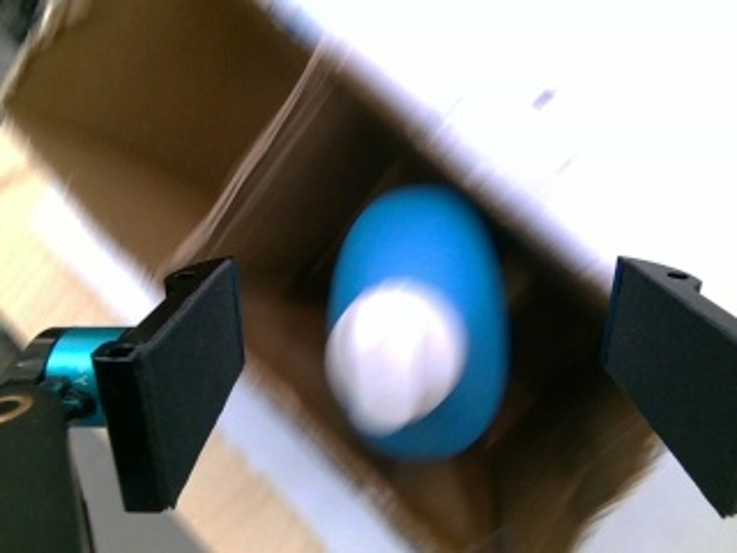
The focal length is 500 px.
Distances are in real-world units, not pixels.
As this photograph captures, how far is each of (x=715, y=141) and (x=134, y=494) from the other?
326mm

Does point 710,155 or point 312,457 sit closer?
point 710,155

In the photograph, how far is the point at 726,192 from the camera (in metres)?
0.275

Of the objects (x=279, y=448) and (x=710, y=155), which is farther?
(x=279, y=448)

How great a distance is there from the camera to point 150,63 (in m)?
0.231

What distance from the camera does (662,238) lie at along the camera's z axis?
0.928ft

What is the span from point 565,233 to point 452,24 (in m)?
0.150

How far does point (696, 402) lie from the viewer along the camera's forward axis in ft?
0.255

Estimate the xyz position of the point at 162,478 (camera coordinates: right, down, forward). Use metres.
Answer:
(-0.030, 0.030, 0.074)

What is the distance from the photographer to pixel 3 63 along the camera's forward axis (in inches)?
47.39

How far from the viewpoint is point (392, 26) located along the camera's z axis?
0.323 m

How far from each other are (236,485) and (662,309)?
346 millimetres

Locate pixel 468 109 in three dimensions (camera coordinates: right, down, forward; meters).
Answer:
(0.063, -0.104, 0.310)

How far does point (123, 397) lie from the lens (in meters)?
0.069

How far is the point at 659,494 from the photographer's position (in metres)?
0.286

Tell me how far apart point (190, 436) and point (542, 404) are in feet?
0.857

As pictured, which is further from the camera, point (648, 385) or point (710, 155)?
point (710, 155)

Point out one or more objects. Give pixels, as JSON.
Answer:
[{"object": "blue bottle", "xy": [420, 323]}]
